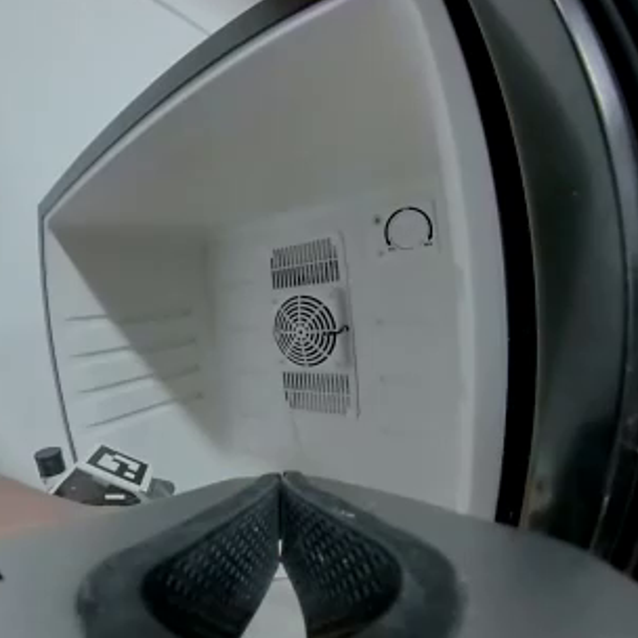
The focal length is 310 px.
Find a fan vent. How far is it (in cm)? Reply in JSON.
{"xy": [307, 328], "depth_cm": 34.1}
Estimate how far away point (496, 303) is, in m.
0.074
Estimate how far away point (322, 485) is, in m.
0.098
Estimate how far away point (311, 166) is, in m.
0.229
